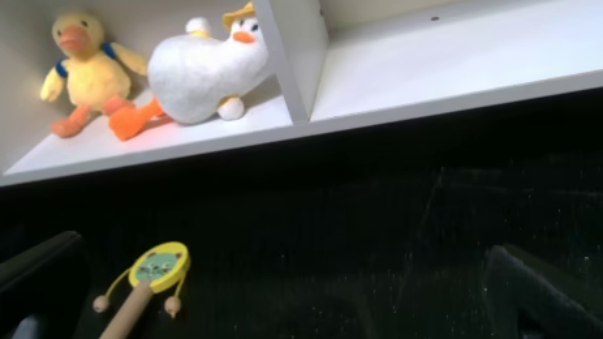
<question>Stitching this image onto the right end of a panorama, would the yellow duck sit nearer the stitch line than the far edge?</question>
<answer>yes</answer>
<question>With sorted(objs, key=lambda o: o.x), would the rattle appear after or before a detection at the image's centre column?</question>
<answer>before</answer>
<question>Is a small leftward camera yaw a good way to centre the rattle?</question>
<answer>yes</answer>
